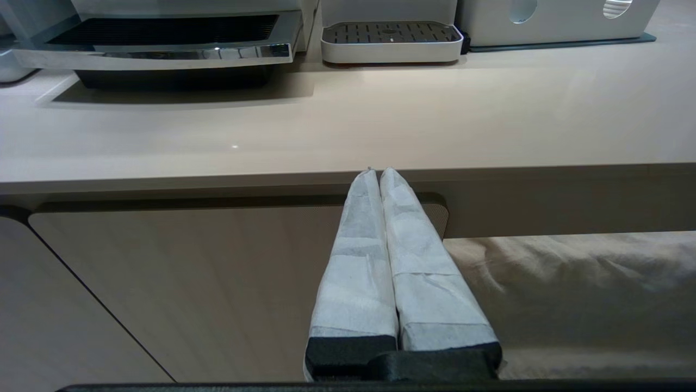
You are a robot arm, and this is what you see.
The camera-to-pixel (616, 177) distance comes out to 319 mm.
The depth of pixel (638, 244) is 638 mm.
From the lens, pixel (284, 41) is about 372 mm away.
